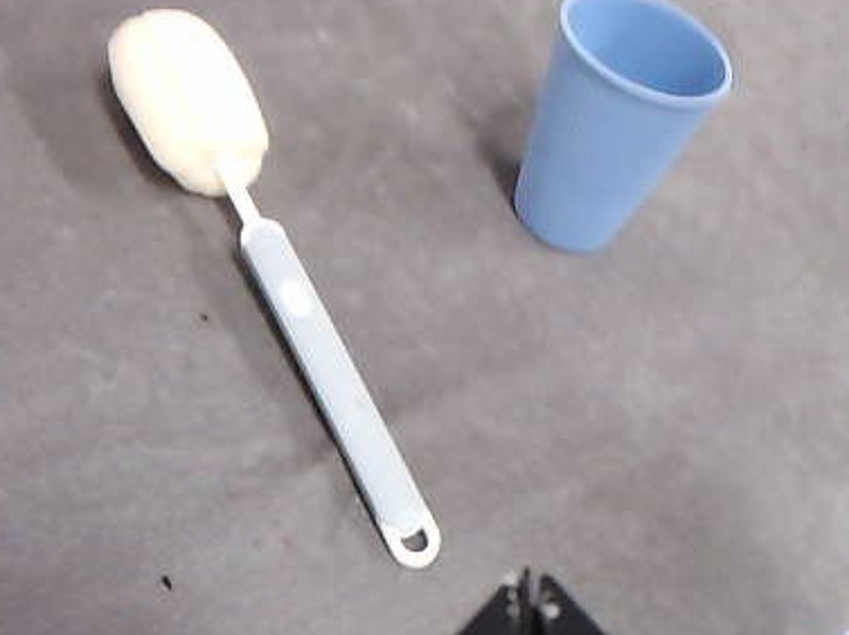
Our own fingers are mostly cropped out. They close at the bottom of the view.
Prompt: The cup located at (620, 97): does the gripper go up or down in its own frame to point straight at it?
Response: It's up.

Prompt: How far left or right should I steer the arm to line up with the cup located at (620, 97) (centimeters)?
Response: About 3.8 cm right, I think.

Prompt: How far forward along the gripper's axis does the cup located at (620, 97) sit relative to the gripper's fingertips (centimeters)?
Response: Close to 33.4 cm.

